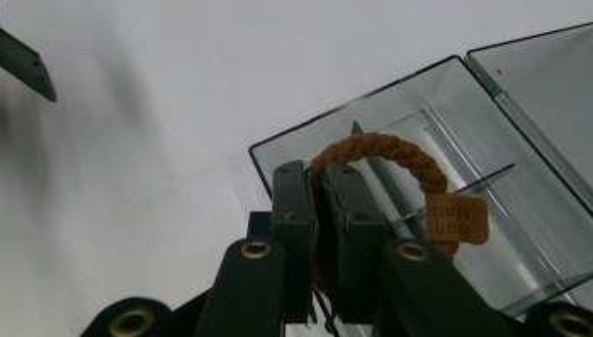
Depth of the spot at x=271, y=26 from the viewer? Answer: 278 millimeters from the camera.
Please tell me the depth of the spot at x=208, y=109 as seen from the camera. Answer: It's roughly 253 millimeters from the lens.
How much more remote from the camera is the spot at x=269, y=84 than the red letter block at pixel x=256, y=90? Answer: I can't answer that: there isn't a red letter block in the photo.
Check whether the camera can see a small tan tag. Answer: Yes
